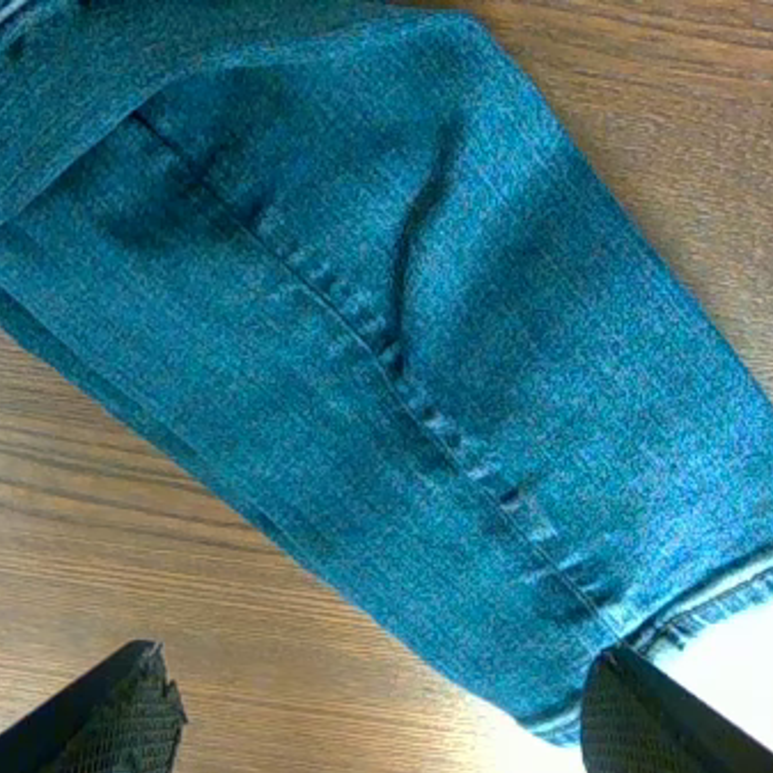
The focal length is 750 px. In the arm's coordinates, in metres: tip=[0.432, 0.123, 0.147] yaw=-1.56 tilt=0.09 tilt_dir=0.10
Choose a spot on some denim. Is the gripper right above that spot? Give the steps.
Denim: at (260, 202)
Going straight down, the gripper lands at: (385, 371)
Gap right in the picture ≈ -0.036 m
Gap up in the picture ≈ 0.050 m
Picture right, in the arm's axes = (cos(yaw), sin(yaw)) = (cos(-1.56), sin(-1.56)) = (0.011, -1.000)
Picture up, in the arm's axes = (-sin(yaw), cos(yaw)) = (1.000, 0.011)
Move = gap right × picture right + gap up × picture up = -0.036 × (0.011, -1.000) + 0.050 × (1.000, 0.011) = (0.050, 0.037) m
Goal = tip + move = (0.432, 0.123) + (0.050, 0.037) = (0.482, 0.160) m
Distance to move = √(0.050² + 0.037²) = 0.062 m
Lined up (within 0.02 m)? 0.062 ≥ 0.02, so no
